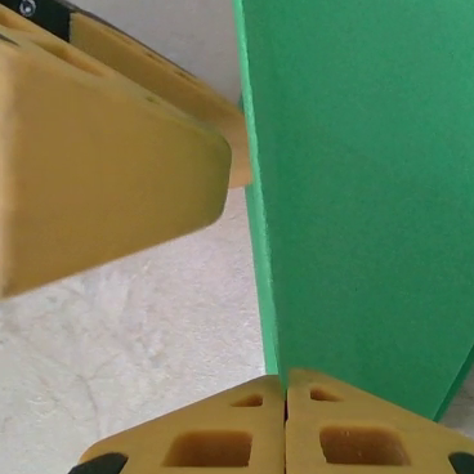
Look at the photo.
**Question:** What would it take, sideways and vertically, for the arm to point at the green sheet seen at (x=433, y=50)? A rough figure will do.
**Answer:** Approximately 31 millimeters right and 54 millimeters up.

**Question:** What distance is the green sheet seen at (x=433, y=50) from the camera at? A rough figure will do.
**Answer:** Estimated at 112 millimeters.

